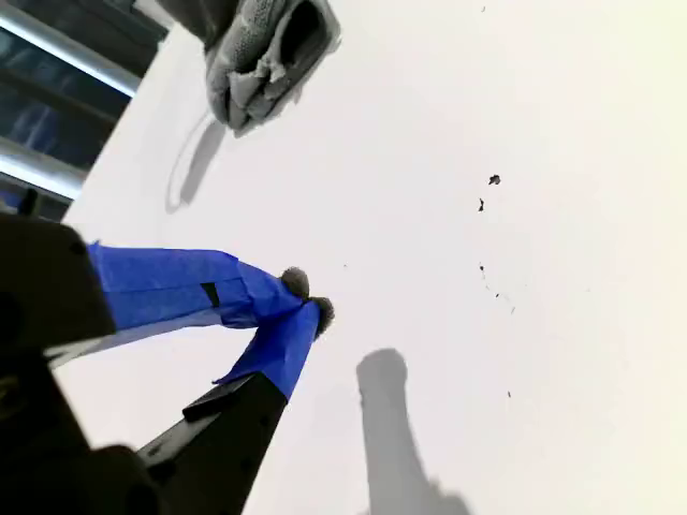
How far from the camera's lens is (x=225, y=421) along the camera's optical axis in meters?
0.088

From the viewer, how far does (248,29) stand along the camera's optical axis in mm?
250

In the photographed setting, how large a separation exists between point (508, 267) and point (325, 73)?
0.155 m

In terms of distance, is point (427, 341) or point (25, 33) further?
point (25, 33)

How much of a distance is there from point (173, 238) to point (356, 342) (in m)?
0.214

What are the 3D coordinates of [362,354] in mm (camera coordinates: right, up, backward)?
(5, -32, -160)

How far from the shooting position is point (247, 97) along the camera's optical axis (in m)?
0.266

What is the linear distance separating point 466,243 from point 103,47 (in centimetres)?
242.5

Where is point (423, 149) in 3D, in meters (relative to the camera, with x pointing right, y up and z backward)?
(0.026, 0.037, -0.167)

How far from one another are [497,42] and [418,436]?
0.404ft

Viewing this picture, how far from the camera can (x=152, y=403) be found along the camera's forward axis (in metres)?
0.251

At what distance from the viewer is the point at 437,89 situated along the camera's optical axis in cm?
17.1

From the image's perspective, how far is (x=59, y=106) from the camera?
6.274 feet

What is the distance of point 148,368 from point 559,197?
0.234m

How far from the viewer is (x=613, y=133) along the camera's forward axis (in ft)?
0.385

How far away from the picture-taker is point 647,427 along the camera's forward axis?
0.095 m

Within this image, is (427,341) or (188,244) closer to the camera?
(427,341)

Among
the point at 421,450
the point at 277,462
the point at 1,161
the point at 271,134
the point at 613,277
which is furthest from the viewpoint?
the point at 1,161

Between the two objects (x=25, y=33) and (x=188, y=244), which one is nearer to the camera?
(x=188, y=244)

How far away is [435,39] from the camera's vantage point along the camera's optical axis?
0.594 feet

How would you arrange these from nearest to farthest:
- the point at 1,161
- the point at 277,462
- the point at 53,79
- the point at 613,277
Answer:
1. the point at 613,277
2. the point at 277,462
3. the point at 1,161
4. the point at 53,79

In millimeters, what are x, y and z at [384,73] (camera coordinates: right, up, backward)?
(15, 75, -199)

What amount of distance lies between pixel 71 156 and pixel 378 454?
219.8 centimetres
